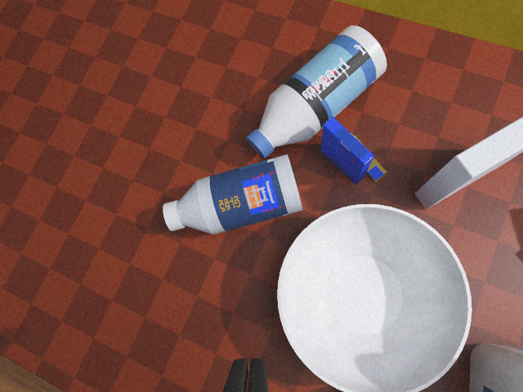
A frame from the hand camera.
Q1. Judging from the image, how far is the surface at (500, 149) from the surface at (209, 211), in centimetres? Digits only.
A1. 24.5

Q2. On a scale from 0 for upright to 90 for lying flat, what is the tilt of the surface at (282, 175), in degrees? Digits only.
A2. 86

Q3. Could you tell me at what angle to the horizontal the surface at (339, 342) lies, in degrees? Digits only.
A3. 35

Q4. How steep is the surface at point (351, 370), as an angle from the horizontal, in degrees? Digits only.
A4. 54

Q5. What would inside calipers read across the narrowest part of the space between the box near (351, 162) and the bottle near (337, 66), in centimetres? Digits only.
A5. 1.1

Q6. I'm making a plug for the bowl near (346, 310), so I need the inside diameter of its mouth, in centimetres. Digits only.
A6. 15.4

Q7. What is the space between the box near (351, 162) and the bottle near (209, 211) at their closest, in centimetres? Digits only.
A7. 3.9

